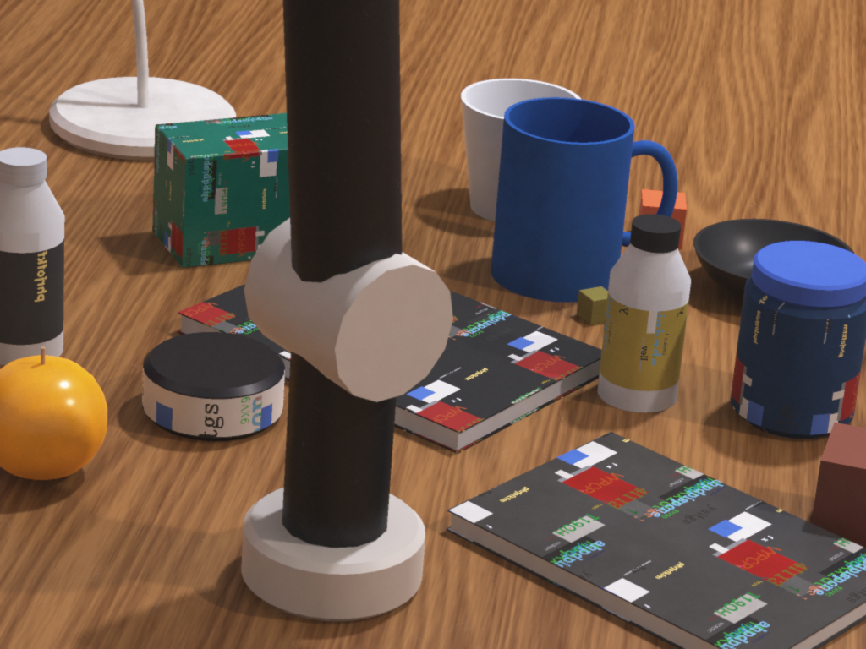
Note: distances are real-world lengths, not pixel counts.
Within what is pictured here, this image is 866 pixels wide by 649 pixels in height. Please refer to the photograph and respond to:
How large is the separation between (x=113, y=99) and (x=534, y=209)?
418 mm

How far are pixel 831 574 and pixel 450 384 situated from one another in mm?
289

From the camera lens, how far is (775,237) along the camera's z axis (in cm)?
184.2

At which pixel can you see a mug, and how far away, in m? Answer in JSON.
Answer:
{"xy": [566, 195], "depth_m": 1.735}

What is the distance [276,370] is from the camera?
1.566m

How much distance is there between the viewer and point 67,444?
146.4cm

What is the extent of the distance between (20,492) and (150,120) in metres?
0.550

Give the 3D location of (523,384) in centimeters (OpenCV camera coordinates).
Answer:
(5.6, 3.7, 161.7)

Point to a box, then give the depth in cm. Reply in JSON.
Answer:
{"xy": [220, 187], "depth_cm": 176.1}

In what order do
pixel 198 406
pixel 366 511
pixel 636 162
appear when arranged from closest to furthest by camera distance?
pixel 366 511 → pixel 198 406 → pixel 636 162

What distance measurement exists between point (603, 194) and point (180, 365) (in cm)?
33.8

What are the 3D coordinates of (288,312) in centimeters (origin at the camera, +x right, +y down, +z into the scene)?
(-7.3, -0.6, 132.9)

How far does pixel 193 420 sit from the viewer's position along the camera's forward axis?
60.77 inches

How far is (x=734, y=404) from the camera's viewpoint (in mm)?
1625

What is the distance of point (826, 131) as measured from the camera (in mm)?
2104

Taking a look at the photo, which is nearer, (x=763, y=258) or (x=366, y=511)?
(x=366, y=511)

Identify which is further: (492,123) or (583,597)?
(492,123)

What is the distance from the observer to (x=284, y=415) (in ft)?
5.216

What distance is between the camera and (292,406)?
1364 millimetres
